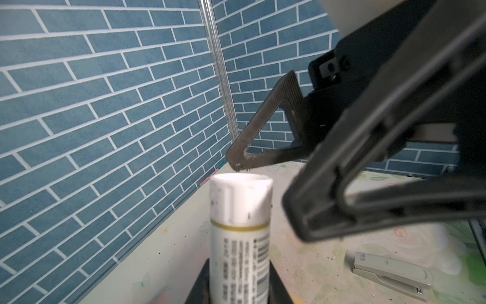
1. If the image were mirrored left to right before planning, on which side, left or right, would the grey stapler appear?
left
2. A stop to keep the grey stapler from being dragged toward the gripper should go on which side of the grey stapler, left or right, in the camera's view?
left
